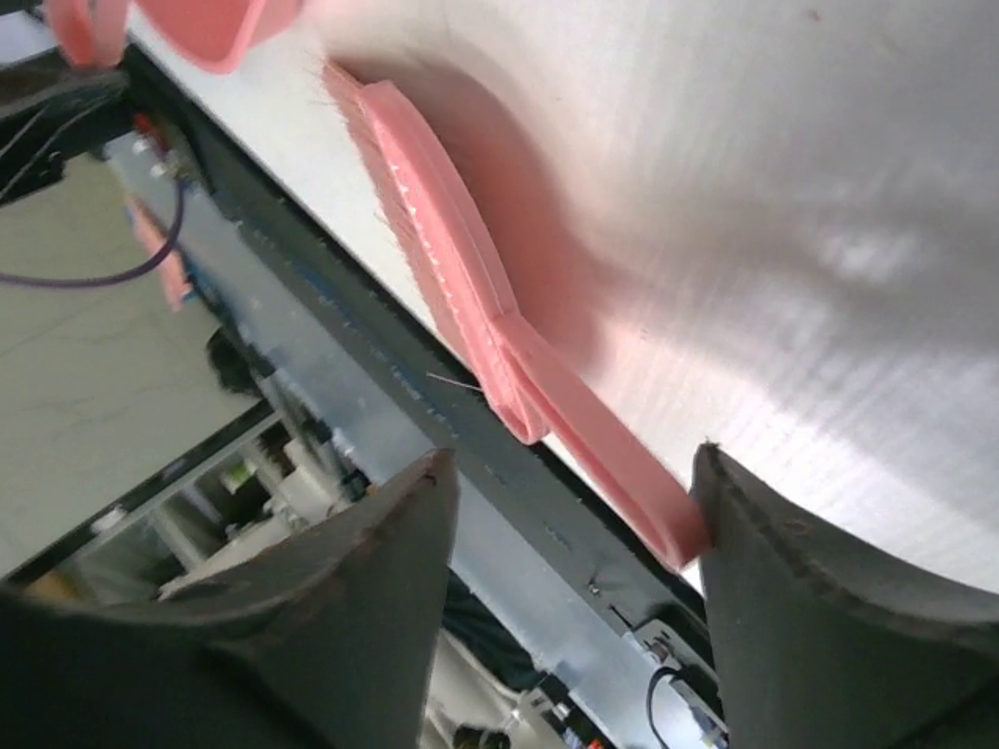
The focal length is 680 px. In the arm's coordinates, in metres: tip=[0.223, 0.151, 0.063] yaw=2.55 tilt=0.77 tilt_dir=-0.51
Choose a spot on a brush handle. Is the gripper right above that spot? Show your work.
Brush handle: at (650, 499)
Spot straight below the gripper: (598, 420)
Gap right in the image ~ 0.022 m
Gap up in the image ~ 0.004 m
Image right, in the arm's axes = (cos(yaw), sin(yaw)) = (cos(2.55), sin(2.55)) = (-0.830, 0.558)
Image up, in the arm's axes = (-sin(yaw), cos(yaw)) = (-0.558, -0.830)
Move = gap right * image right + gap up * image up = 0.022 * (-0.830, 0.558) + 0.004 * (-0.558, -0.830) = (-0.020, 0.009) m
Target = tip + move = (0.223, 0.151) + (-0.020, 0.009) = (0.203, 0.160) m
Length of the move = sqrt((-0.020)**2 + 0.009**2) = 0.022 m
Lined up (within 0.02 m)? 0.022 >= 0.02, so no
